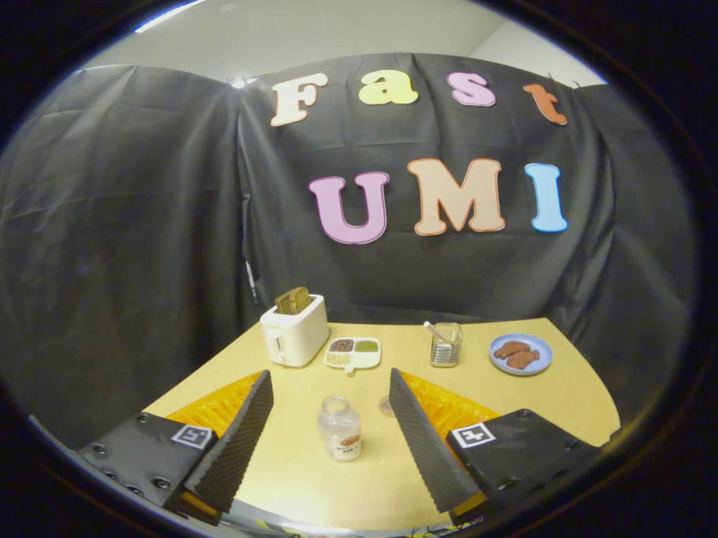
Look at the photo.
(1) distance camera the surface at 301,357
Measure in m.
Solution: 0.597 meters.
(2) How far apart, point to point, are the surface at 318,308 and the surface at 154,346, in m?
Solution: 0.627 meters.
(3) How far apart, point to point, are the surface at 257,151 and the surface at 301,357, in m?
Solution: 0.969 meters.
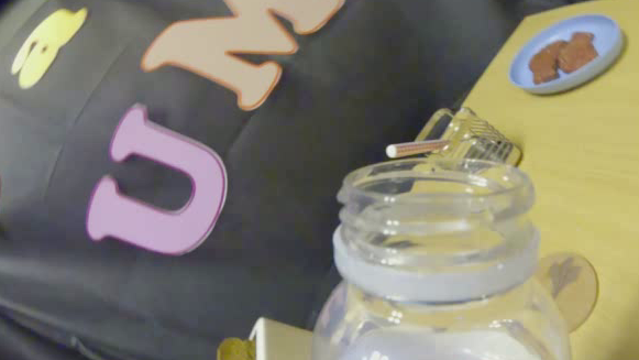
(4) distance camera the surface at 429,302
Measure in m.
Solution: 0.061 meters.
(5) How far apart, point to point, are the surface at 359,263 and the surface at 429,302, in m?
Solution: 0.017 meters.
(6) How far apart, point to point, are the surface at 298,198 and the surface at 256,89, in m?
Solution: 0.267 meters.
